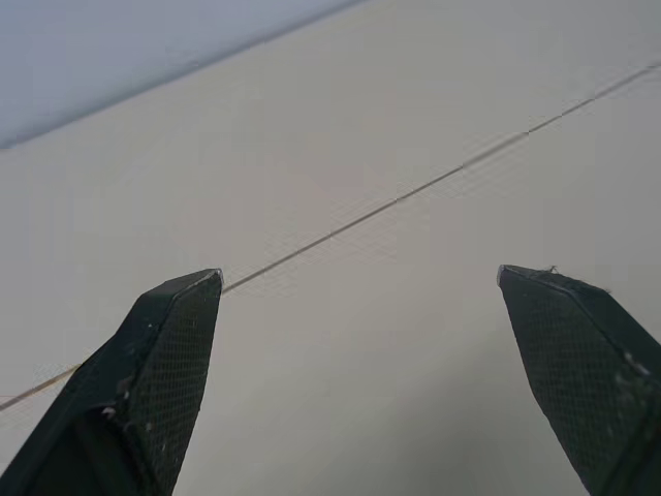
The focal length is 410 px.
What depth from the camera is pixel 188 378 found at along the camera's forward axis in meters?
0.077

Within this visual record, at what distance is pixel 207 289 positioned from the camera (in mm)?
89

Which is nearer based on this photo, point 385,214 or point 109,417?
point 109,417

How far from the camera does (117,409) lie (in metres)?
0.056

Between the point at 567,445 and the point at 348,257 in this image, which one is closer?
the point at 567,445

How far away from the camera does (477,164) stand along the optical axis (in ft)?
1.028

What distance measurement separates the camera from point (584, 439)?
69 mm

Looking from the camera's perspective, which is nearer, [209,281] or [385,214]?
[209,281]

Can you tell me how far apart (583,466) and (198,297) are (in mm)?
77

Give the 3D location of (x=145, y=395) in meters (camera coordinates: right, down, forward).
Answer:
(-0.028, 0.022, 0.060)

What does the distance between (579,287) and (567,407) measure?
2.2cm

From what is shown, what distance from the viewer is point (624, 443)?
6.0 centimetres

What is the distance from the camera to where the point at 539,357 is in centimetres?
8.2

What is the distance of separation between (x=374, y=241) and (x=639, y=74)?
304 mm

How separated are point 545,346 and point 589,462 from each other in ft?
0.068

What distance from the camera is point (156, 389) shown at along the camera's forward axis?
6.4cm

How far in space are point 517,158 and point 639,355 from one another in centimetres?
28.3

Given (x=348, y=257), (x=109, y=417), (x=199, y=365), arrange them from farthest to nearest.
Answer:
(x=348, y=257) → (x=199, y=365) → (x=109, y=417)

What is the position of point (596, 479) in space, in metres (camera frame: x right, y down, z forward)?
(0.043, 0.038, 0.066)

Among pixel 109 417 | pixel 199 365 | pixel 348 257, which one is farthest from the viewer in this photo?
pixel 348 257

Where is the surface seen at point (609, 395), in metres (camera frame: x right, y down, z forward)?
(0.043, 0.023, 0.063)

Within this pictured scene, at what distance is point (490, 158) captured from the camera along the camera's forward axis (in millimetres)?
316

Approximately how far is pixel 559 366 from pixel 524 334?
0.014 meters
